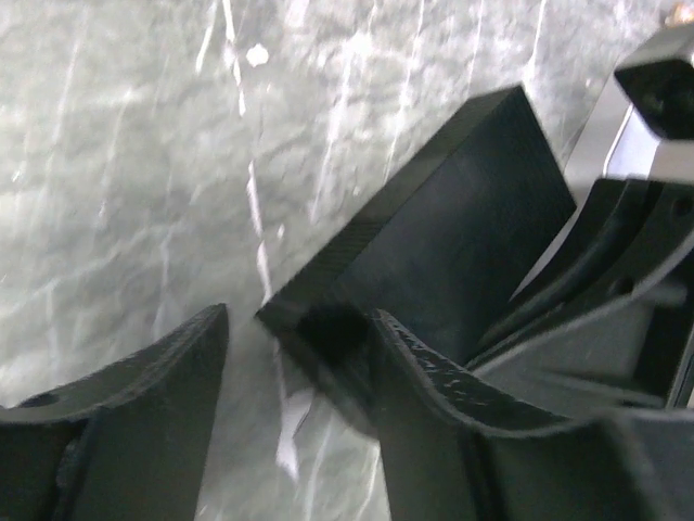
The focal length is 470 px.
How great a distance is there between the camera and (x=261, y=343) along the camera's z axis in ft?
0.532

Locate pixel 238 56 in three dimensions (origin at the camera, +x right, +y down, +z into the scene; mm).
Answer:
(-37, -68, 155)

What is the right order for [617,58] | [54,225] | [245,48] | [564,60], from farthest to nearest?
[617,58] > [564,60] > [245,48] > [54,225]

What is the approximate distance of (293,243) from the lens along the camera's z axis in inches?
6.62

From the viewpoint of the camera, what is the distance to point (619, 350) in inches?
7.05

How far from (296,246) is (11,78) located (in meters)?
0.098

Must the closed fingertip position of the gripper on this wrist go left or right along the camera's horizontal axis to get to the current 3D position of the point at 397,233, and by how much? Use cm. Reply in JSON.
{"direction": "right", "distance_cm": 3.3}

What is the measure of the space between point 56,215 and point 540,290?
0.173 meters

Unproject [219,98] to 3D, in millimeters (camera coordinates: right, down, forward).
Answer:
(-42, -53, 152)

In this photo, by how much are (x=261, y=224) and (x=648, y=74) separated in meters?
0.160

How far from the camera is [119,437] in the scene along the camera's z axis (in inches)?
2.51

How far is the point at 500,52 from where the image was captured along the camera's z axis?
0.229m

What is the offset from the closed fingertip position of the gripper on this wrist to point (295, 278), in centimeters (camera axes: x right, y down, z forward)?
(-0.2, -1.2, 1.5)

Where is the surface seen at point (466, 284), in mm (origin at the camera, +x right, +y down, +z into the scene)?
(45, 9, 180)

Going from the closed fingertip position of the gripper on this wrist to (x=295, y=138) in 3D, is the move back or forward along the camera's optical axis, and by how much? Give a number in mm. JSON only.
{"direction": "forward", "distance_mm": 19}

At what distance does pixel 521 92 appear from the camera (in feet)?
0.640

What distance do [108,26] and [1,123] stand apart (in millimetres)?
41

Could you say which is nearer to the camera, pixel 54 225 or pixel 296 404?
pixel 54 225

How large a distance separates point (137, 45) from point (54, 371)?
99 mm

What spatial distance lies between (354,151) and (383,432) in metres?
0.110

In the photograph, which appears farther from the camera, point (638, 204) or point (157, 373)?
point (638, 204)

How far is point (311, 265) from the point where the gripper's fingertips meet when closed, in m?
0.023

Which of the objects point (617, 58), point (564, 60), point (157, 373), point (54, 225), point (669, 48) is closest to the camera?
point (157, 373)

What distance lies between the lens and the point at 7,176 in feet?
0.389

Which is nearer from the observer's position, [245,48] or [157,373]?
[157,373]

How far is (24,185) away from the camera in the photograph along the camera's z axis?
12.1cm

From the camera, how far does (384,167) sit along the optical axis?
191 mm
